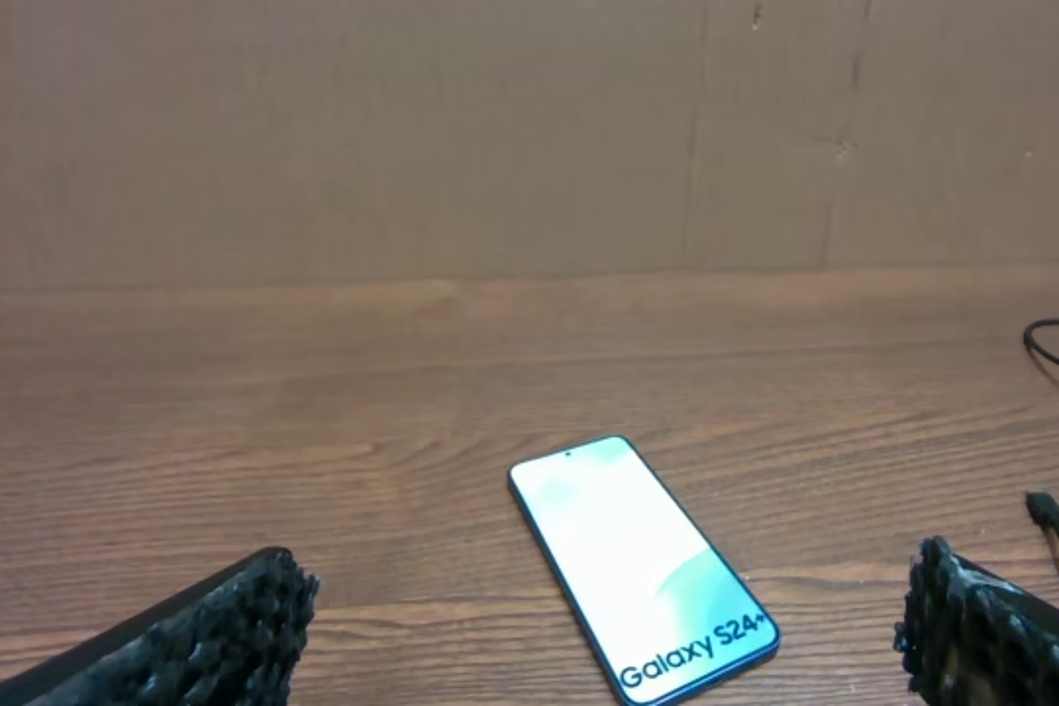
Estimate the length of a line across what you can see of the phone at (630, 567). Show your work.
True span ~ 7.3 cm
Opposite edges: (569, 599), (700, 532)
Span in the image = sqrt((700 - 569)**2 + (599 - 532)**2) = 147 px
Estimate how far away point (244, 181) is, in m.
0.548
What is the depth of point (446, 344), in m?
0.503
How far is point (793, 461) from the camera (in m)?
0.383
